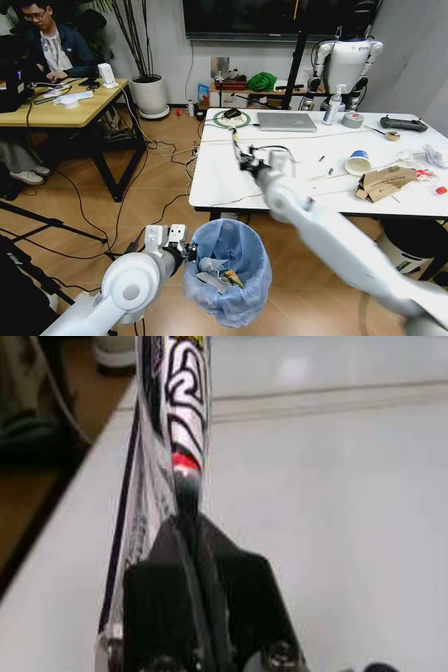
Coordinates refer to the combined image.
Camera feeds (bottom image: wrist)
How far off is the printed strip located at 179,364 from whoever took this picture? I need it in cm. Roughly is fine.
14 cm from the camera.
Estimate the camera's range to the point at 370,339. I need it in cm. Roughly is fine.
The camera is 53 cm from the point at 370,339.
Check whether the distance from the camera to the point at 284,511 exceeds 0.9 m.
No
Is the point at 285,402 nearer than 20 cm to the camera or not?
No
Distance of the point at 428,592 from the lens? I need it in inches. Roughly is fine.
Depth: 12 in.
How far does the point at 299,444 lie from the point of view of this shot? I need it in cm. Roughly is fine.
42 cm or so.
